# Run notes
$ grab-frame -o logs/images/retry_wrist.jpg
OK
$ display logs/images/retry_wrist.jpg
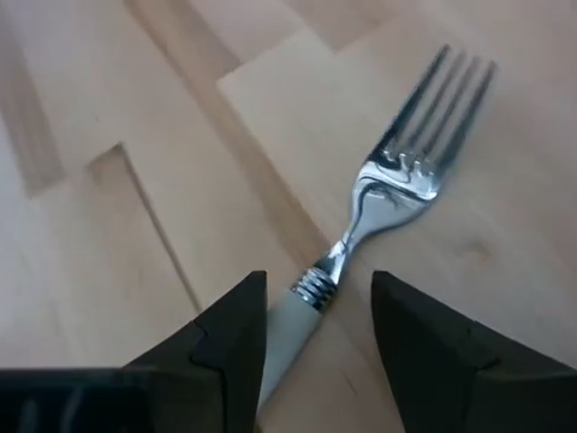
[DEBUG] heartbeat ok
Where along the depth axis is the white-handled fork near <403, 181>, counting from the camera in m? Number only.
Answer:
0.115
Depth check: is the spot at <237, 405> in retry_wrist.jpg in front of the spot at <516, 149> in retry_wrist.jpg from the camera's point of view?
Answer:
yes
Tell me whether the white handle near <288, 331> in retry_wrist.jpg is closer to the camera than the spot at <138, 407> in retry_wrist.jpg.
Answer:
no
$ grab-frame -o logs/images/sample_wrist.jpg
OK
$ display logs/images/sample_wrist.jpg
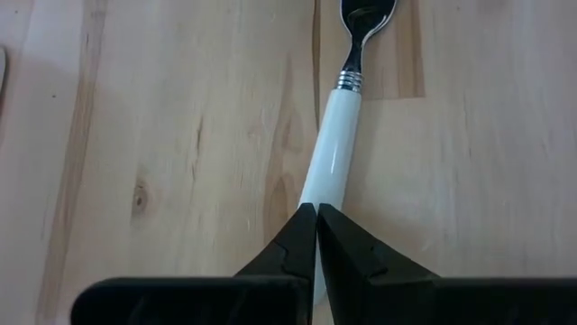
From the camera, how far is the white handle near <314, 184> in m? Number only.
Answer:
0.114
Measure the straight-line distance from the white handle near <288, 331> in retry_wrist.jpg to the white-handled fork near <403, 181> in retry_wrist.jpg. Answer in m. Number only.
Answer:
0.054
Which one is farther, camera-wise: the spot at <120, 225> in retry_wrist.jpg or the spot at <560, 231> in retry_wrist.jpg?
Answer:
spot at <120, 225> in retry_wrist.jpg
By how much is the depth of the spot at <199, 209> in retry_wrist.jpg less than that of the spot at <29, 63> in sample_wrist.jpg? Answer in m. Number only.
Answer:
0.037
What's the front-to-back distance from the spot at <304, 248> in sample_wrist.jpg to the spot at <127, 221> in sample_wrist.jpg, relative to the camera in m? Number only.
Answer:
0.064
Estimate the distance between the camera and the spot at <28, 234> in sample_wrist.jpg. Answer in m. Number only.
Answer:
0.143
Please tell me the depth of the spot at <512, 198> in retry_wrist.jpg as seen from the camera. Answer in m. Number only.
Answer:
0.109
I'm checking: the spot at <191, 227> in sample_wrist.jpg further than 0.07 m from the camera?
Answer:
yes
